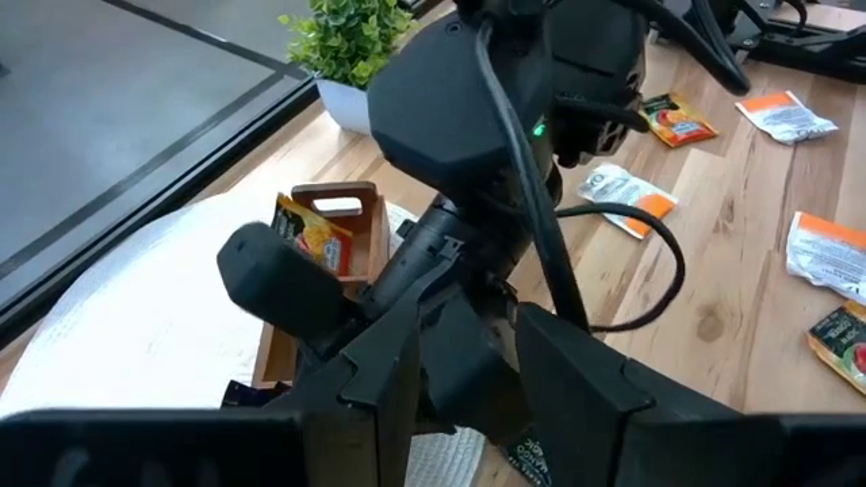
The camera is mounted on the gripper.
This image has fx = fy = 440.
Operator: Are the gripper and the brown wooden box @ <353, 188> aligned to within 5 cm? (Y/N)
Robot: N
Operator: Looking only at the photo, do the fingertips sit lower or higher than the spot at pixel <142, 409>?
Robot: In the photo, the fingertips appear higher than the spot at pixel <142, 409>.
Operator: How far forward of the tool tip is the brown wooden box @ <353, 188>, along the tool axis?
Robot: 26.5 cm in the pointing direction.
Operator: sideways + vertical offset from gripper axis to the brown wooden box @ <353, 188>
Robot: The gripper should go 8.0 cm left and 2.4 cm down.
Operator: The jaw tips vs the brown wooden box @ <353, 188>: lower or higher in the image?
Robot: The jaw tips are lower in the image.
